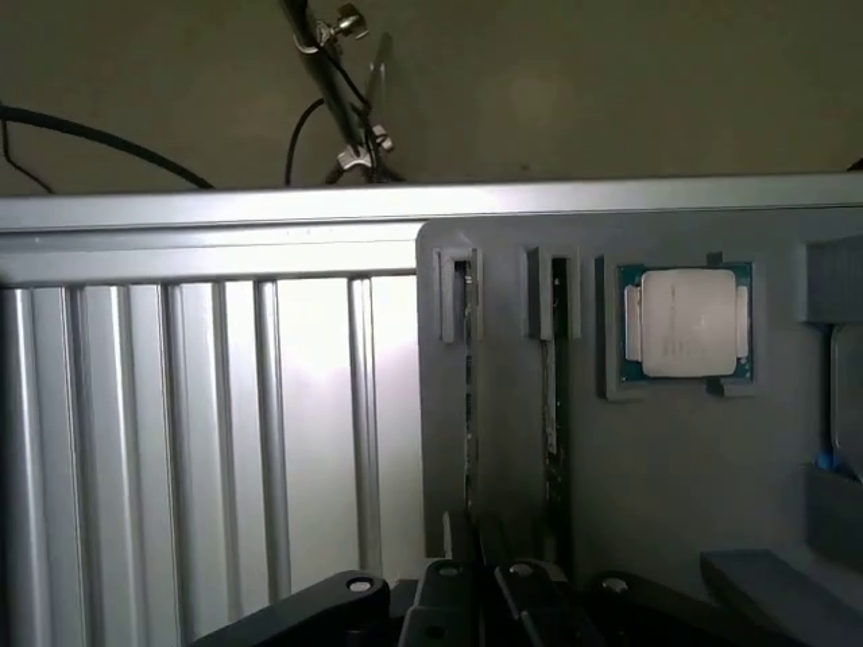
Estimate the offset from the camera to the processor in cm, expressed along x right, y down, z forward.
[9.9, -0.2, 20.2]

